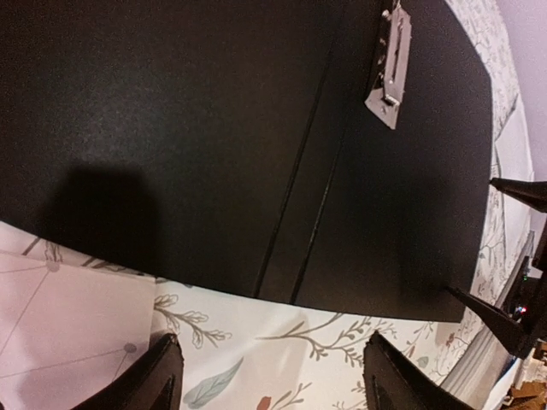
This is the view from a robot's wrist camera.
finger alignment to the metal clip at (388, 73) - 6.6 centimetres to the right and 9.2 centimetres up.
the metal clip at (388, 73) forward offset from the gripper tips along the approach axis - 10.0 centimetres.
